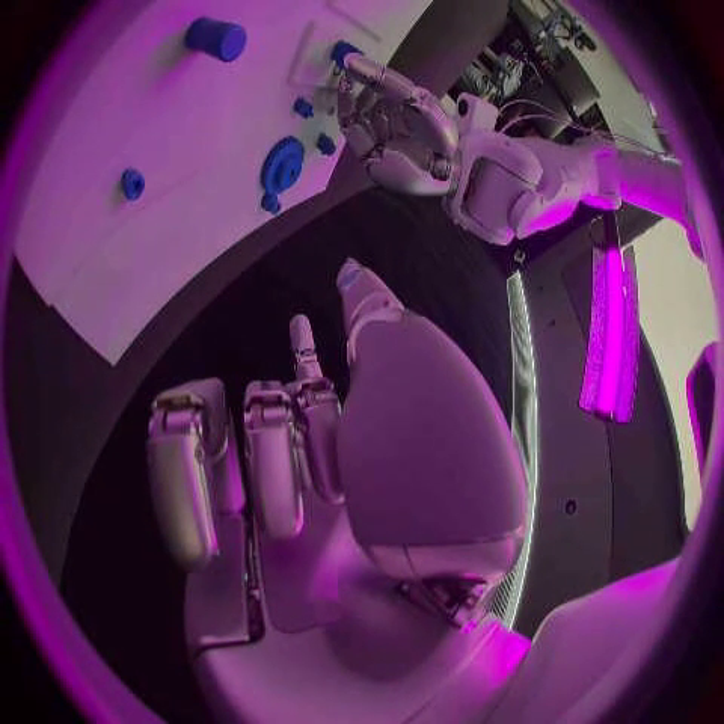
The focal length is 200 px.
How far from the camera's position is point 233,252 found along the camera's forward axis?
0.814ft

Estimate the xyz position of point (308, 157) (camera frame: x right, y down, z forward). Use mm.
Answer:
(-66, -225, 221)

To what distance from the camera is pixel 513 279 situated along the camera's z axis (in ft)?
6.301

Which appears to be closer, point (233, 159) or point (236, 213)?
point (233, 159)

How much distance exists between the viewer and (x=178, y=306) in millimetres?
197

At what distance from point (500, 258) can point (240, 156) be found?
2797mm

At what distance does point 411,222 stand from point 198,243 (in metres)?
1.297

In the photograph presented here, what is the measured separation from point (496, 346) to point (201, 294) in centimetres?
177.4

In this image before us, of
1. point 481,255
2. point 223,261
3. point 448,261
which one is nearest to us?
point 223,261

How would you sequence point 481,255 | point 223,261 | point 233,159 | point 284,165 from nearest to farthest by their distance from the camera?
1. point 233,159
2. point 284,165
3. point 223,261
4. point 481,255

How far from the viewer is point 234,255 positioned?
0.256 meters

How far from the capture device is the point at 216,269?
233 millimetres

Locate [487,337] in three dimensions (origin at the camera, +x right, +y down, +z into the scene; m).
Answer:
(0.988, -0.148, 1.335)

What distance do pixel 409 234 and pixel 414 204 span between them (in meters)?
0.350

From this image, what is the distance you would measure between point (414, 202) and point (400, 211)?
252 millimetres

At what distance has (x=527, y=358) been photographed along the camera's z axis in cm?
141.5

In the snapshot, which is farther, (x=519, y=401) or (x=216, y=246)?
(x=519, y=401)

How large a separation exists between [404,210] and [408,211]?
1.16 inches

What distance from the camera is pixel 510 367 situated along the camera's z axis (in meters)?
1.464

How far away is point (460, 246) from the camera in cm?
148.8

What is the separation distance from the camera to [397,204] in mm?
1156

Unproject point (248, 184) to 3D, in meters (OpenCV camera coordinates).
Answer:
(-0.117, -0.153, 0.169)
